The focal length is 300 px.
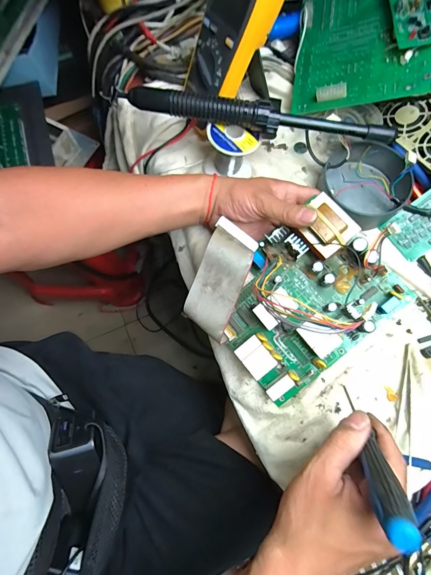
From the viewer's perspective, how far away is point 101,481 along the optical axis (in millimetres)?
339

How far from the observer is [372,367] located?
1.136 feet

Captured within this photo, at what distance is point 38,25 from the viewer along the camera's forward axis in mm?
588

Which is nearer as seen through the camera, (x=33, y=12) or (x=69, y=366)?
(x=69, y=366)

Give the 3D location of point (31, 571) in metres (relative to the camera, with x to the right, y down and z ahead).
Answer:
(-0.162, 0.251, 0.267)

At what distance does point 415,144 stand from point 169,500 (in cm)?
53.7

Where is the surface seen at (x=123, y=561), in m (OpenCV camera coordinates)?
(-0.105, 0.313, 0.345)

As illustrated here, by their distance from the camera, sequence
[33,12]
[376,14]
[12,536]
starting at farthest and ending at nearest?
[33,12], [376,14], [12,536]

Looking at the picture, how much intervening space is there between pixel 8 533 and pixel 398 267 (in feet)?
1.573

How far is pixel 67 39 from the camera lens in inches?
26.90

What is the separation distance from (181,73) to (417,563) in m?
0.656

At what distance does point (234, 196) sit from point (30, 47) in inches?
23.50

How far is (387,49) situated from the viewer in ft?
1.202

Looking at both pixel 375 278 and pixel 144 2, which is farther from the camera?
pixel 144 2

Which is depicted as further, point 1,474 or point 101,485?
point 101,485

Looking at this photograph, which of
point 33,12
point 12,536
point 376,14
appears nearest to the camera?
point 12,536

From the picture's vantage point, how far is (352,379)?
0.337 meters

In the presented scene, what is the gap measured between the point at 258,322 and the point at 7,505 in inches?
11.08

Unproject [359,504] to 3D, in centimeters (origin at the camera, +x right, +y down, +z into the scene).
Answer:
(10.2, 15.4, 21.5)

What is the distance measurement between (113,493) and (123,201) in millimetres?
344

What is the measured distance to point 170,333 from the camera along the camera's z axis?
1.017 meters

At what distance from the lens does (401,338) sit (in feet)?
1.165

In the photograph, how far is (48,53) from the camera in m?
0.620
